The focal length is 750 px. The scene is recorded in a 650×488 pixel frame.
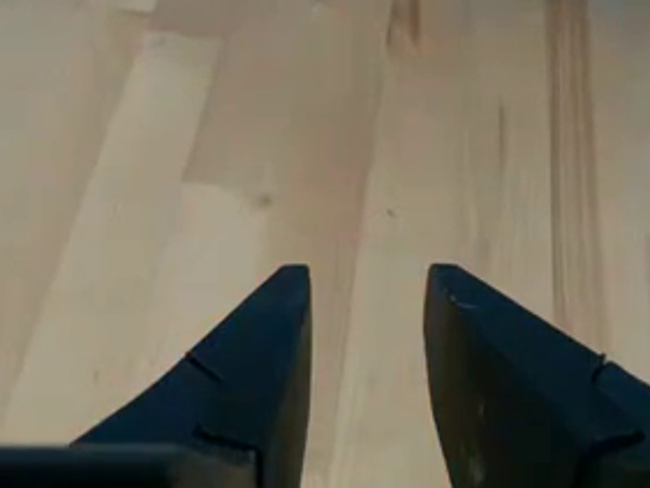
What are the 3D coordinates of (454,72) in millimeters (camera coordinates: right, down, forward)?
(74, -99, 426)

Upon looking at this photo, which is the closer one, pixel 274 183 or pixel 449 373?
pixel 449 373

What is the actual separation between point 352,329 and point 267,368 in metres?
0.276

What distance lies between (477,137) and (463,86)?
1.41 inches

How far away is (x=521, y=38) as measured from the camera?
44.2 cm

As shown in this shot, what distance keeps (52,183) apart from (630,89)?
1.061 feet

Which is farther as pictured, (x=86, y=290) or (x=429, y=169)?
(x=429, y=169)

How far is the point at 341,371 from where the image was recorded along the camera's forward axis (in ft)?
1.113

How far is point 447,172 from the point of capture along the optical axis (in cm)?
39.3

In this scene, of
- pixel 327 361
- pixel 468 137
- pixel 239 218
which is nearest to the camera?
pixel 327 361

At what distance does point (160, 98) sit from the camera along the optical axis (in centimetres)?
40.7

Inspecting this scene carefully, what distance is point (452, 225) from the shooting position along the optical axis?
37.8 centimetres

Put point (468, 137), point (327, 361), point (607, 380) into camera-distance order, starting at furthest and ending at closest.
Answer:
1. point (468, 137)
2. point (327, 361)
3. point (607, 380)

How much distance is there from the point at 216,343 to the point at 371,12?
1.301ft

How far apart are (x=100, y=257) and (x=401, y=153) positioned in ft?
0.534

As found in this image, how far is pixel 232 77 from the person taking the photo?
1.366ft

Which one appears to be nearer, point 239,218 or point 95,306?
point 95,306

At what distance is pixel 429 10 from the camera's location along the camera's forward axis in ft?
1.473

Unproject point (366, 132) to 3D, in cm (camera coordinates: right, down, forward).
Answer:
(2.2, -6.0, 40.3)

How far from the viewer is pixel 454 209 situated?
38.2 centimetres

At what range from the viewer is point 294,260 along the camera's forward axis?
364 millimetres

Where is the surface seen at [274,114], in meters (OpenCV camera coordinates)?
(-0.028, -0.071, 0.405)

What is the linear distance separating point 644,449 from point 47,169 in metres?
0.368
